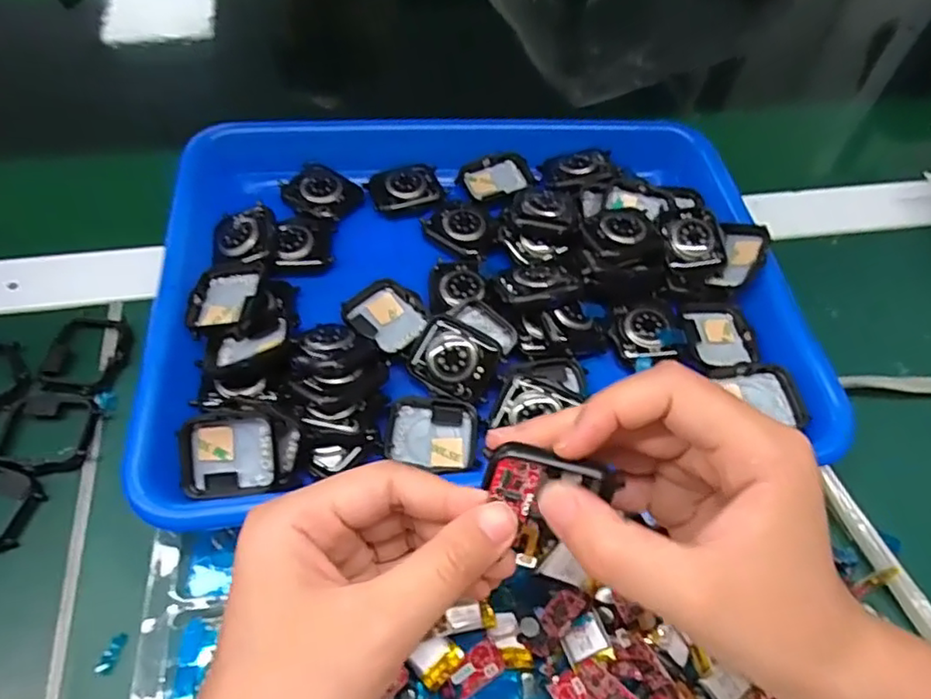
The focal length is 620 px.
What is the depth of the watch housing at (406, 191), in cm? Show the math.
Endpoints: (372, 200), (439, 180)
Real span ~ 4.2 cm
Span in pixels = sqrt((439 - 372)**2 + (200 - 180)**2) = 70 px
Distance = focal length * real span / span in pixels = 620 * 4.2 / 70 = 37.2 cm
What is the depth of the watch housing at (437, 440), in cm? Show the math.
Endpoints: (387, 435), (476, 435)
Real span ~ 4.3 cm
Span in pixels = 476 - 387 = 89 px
Distance = focal length * real span / span in pixels = 620 * 4.3 / 89 = 30.0 cm
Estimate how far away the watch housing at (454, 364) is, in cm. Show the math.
Endpoints: (418, 340), (490, 381)
Real span ~ 4.1 cm
Span in pixels = sqrt((490 - 418)**2 + (381 - 340)**2) = 83 px
Distance = focal length * real span / span in pixels = 620 * 4.1 / 83 = 30.6 cm
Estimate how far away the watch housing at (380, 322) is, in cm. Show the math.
Endpoints: (359, 292), (418, 338)
Real span ~ 3.9 cm
Span in pixels = sqrt((418 - 359)**2 + (338 - 292)**2) = 75 px
Distance = focal length * real span / span in pixels = 620 * 3.9 / 75 = 32.2 cm
